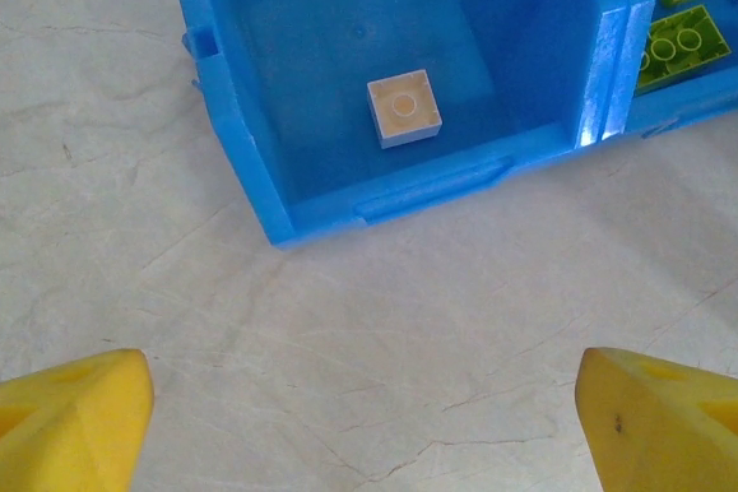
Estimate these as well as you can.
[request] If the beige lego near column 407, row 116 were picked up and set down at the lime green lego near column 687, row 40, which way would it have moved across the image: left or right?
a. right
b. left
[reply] a. right
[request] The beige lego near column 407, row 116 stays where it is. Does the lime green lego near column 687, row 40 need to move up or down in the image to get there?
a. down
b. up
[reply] a. down
